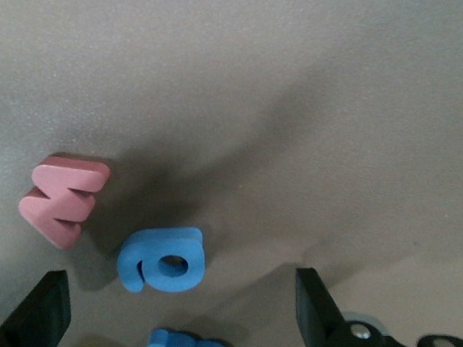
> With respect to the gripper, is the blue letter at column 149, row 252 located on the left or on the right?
Left, judging by the image.
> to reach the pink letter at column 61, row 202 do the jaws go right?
No
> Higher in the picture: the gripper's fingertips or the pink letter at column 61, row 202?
The pink letter at column 61, row 202 is higher in the picture.
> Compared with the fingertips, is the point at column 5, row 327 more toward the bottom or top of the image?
The point at column 5, row 327 is closer to the bottom edge than the fingertips.
